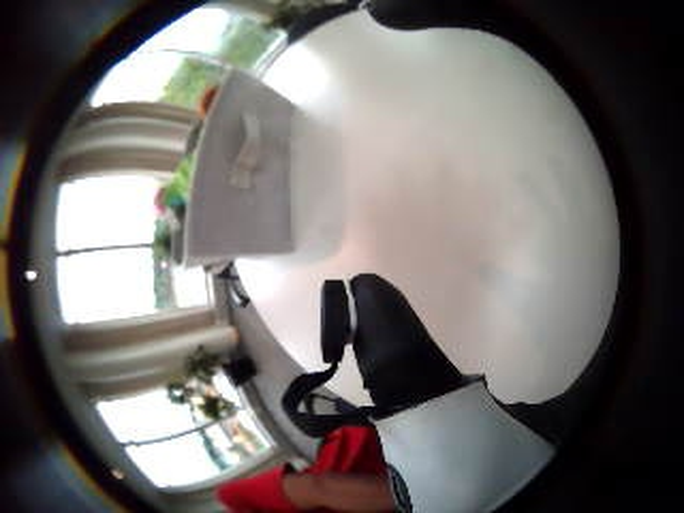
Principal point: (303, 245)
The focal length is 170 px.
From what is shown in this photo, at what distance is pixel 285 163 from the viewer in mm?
262

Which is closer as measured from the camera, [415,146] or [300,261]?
[415,146]

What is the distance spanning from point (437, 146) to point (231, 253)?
0.257 metres

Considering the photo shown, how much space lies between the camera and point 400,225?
157mm

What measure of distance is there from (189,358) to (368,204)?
9.040 ft

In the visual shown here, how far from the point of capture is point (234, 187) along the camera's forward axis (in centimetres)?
19.1

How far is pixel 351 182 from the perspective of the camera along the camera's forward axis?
0.196m

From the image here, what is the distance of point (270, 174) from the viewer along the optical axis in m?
0.237

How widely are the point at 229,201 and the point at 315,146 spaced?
0.157m

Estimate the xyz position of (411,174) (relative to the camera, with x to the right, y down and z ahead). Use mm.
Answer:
(113, -75, 146)

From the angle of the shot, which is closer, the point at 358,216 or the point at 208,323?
the point at 358,216

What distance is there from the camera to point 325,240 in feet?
0.732

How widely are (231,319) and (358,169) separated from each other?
276.9cm

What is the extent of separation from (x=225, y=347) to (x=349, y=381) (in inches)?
100.82

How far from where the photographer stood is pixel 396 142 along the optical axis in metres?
0.154

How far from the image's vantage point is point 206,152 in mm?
162

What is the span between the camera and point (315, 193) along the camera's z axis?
235mm

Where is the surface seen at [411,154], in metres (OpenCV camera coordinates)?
(0.116, -0.098, 0.144)

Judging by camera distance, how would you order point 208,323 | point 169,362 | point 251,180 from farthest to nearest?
point 208,323, point 169,362, point 251,180

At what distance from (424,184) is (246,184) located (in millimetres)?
209

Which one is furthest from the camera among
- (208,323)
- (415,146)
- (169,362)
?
(208,323)

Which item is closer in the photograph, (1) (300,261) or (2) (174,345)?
(1) (300,261)

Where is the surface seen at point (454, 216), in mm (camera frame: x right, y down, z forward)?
(142, -27, 120)
